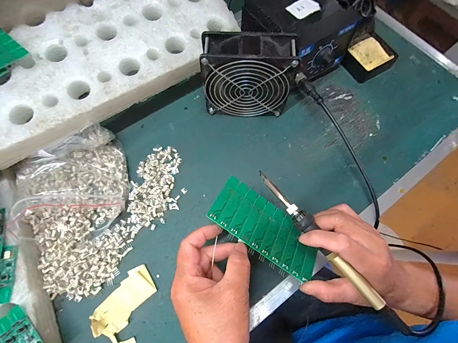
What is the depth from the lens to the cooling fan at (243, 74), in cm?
32.5
